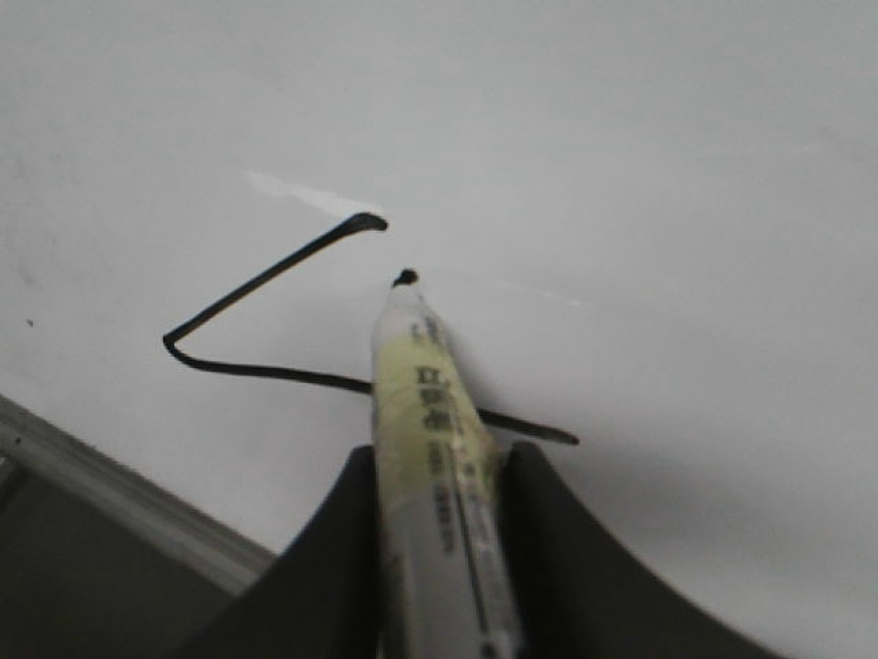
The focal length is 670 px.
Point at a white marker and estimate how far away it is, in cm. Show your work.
Location: (436, 456)
Edge pixels: (377, 469), (498, 462)
Apparent span = √((498 - 377)² + (469 - 462)²) = 121 px
True span ≈ 1.9 cm
Depth = focal length · true span / apparent span = 670 · 1.9 / 121 = 10.5 cm
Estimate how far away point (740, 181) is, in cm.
13.1
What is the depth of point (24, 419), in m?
0.239
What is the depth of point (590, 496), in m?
0.155
